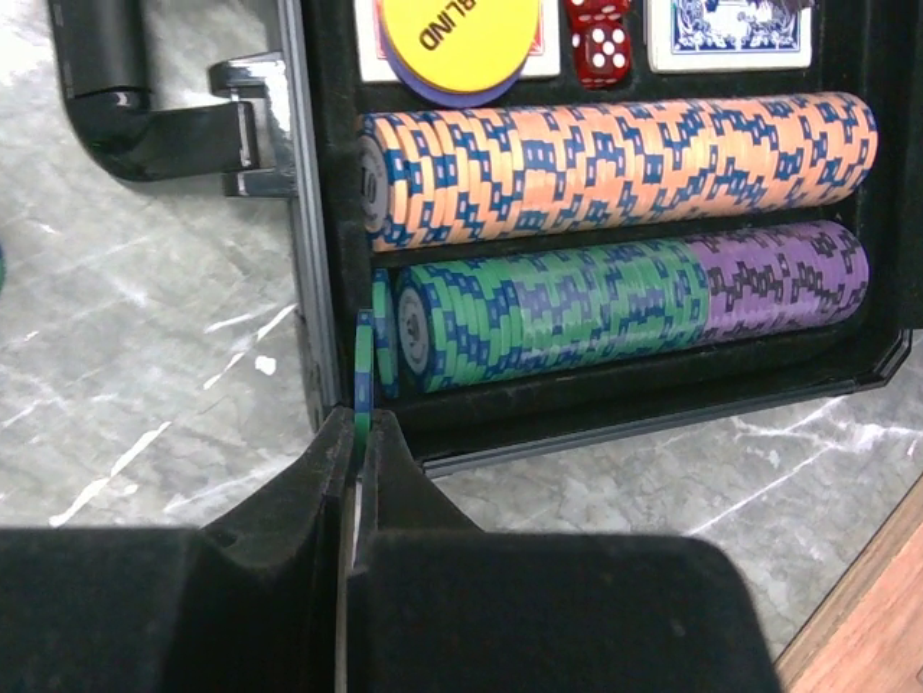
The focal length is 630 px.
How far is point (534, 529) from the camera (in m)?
0.253
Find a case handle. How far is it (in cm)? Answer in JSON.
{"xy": [124, 87], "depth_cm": 17.0}
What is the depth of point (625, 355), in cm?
20.5
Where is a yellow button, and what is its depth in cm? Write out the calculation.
Location: (457, 38)
Edges: (392, 46), (530, 46)
Size in the image = 530 − 392 = 138 px
Physical size ≈ 4.2 cm
Distance = focal length × physical size ÷ size in the image = 630 × 4.2 ÷ 138 = 19.2 cm
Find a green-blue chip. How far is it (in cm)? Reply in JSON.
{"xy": [362, 368], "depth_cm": 14.3}
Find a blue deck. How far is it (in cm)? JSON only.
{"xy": [729, 38], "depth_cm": 21.2}
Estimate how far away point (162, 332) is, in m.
0.204
